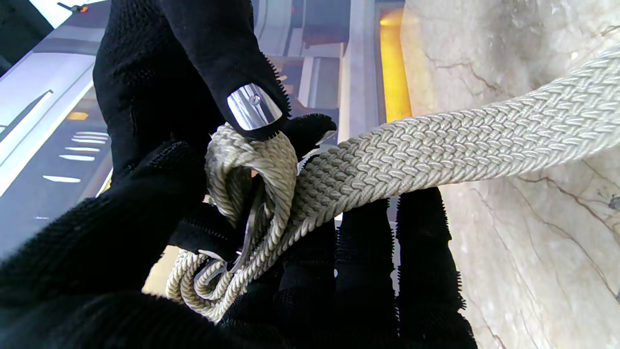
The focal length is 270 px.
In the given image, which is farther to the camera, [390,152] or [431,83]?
[431,83]

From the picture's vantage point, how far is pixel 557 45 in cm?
20.6

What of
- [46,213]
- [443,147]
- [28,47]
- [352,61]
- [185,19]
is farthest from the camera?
[28,47]

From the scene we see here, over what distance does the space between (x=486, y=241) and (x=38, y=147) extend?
85.7 cm

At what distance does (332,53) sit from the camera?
753 millimetres

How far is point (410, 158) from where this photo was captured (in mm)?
107

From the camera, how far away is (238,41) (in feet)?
0.292

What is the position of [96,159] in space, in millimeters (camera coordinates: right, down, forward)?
(-443, -52, 564)

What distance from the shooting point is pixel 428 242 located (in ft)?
0.357

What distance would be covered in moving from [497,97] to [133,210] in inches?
13.81

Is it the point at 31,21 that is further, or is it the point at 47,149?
the point at 31,21

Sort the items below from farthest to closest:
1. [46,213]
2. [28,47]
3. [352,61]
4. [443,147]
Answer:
[28,47] → [352,61] → [46,213] → [443,147]

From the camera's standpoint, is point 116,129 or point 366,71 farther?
point 366,71

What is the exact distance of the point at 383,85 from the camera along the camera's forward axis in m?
0.678

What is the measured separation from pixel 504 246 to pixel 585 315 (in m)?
0.097

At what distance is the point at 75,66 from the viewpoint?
749 millimetres

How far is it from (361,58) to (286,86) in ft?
0.768

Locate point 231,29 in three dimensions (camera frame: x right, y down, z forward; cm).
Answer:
(-2.4, -5.2, 8.9)

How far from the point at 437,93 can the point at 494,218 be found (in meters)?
0.269

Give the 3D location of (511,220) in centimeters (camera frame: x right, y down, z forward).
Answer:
(20.6, 3.7, 26.0)

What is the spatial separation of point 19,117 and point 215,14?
0.862 metres

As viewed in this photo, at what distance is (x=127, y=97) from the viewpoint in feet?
0.380

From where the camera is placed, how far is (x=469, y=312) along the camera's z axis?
337 millimetres
